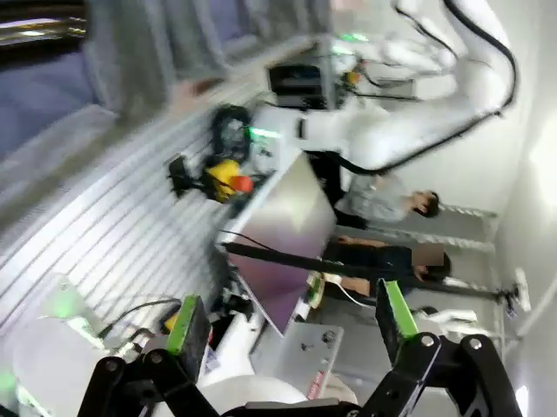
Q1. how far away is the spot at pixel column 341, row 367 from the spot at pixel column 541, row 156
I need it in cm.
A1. 275.0

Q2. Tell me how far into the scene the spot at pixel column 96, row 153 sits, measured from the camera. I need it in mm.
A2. 239

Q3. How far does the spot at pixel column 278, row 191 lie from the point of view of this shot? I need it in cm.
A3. 101.0

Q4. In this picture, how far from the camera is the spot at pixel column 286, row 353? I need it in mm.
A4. 1031

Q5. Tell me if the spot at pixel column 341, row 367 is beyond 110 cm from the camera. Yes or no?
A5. yes

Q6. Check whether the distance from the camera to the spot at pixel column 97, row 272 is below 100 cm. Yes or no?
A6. yes

